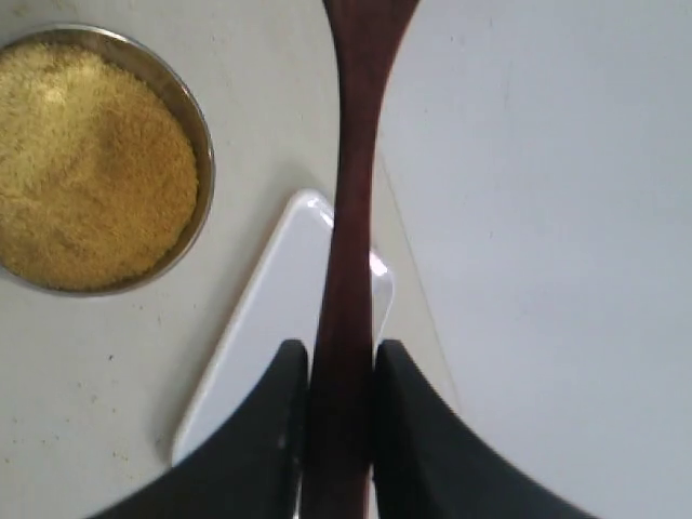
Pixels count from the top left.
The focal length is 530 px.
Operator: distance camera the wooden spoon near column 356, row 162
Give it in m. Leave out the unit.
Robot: 0.108
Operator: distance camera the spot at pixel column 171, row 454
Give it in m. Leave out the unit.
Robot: 0.384
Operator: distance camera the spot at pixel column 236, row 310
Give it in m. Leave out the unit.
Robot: 0.425
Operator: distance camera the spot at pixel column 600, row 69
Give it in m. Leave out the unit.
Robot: 0.418
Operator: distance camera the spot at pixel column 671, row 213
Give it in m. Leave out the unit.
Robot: 0.444
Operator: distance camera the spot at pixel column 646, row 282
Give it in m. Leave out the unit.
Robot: 0.490
